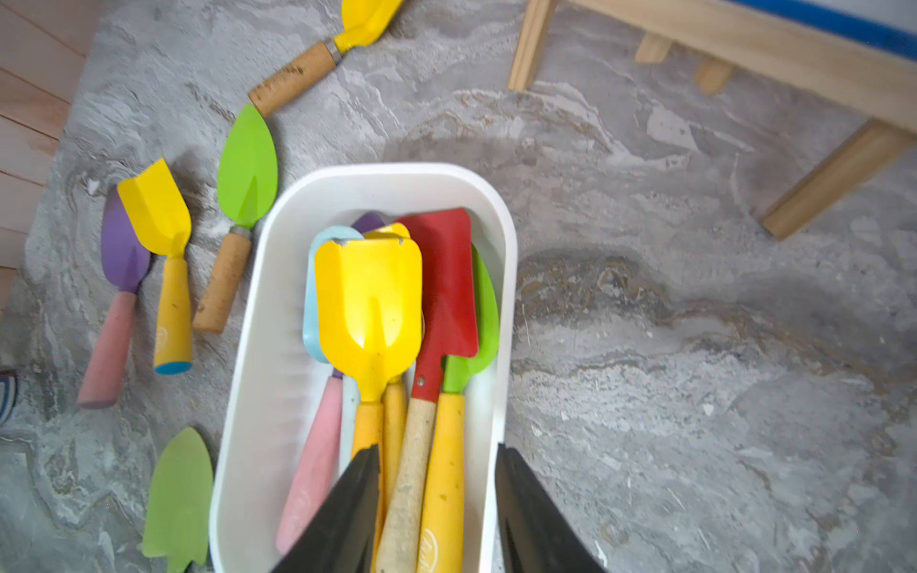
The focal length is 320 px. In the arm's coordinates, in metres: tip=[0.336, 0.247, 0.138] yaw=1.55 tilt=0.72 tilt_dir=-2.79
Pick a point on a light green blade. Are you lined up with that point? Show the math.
Light green blade: at (246, 177)
Spot straight below the gripper: (498, 402)
Offset right in the image ≈ -0.226 m
Offset up in the image ≈ 0.176 m
Image right, in the arm's axes = (cos(yaw), sin(yaw)) = (cos(1.55), sin(1.55)) = (0.021, 1.000)
Image up, in the arm's axes = (-sin(yaw), cos(yaw)) = (-1.000, 0.021)
Move = offset right · image right + offset up · image up = -0.226 · (0.021, 1.000) + 0.176 · (-1.000, 0.021) = (-0.181, -0.222) m
New position = tip + move = (0.336, 0.247) + (-0.181, -0.222) = (0.155, 0.025) m
Distance to move = √((-0.181)² + (-0.222)²) = 0.286 m
Lined up (within 0.02 m)? 0.286 ≥ 0.02, so no
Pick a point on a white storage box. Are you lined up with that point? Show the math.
White storage box: at (278, 378)
Spot straight below the gripper: (498, 402)
Offset right in the image ≈ -0.142 m
Offset up in the image ≈ 0.012 m
Image right, in the arm's axes = (cos(yaw), sin(yaw)) = (cos(1.55), sin(1.55)) = (0.021, 1.000)
Image up, in the arm's axes = (-sin(yaw), cos(yaw)) = (-1.000, 0.021)
Move = offset right · image right + offset up · image up = -0.142 · (0.021, 1.000) + 0.012 · (-1.000, 0.021) = (-0.015, -0.142) m
New position = tip + move = (0.336, 0.247) + (-0.015, -0.142) = (0.321, 0.105) m
Distance to move = √((-0.015)² + (-0.142)²) = 0.143 m
Lined up (within 0.02 m)? 0.143 ≥ 0.02, so no
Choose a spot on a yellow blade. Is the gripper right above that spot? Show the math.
Yellow blade: at (151, 197)
Spot straight below the gripper: (498, 402)
Offset right in the image ≈ -0.335 m
Offset up in the image ≈ 0.166 m
Image right, in the arm's axes = (cos(yaw), sin(yaw)) = (cos(1.55), sin(1.55)) = (0.021, 1.000)
Image up, in the arm's axes = (-sin(yaw), cos(yaw)) = (-1.000, 0.021)
Move = offset right · image right + offset up · image up = -0.335 · (0.021, 1.000) + 0.166 · (-1.000, 0.021) = (-0.173, -0.332) m
New position = tip + move = (0.336, 0.247) + (-0.173, -0.332) = (0.163, -0.085) m
Distance to move = √((-0.173)² + (-0.332)²) = 0.374 m
Lined up (within 0.02 m)? 0.374 ≥ 0.02, so no
